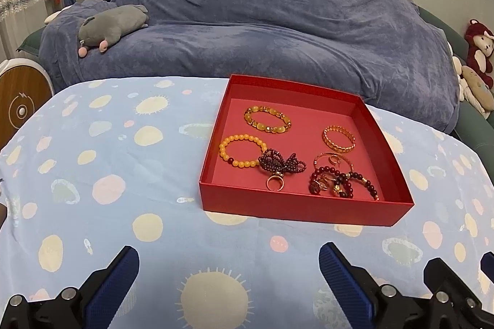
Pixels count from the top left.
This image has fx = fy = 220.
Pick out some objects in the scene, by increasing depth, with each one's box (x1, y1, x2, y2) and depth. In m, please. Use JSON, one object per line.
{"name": "red box", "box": [199, 75, 414, 226], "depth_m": 0.200}
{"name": "dark red bead bracelet", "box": [309, 166, 379, 201], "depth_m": 0.263}
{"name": "purple beaded jewelry", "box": [258, 149, 306, 192], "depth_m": 0.272}
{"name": "gold bracelet", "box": [244, 106, 291, 133], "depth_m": 0.337}
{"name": "gray plush toy", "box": [78, 5, 148, 58], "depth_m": 0.739}

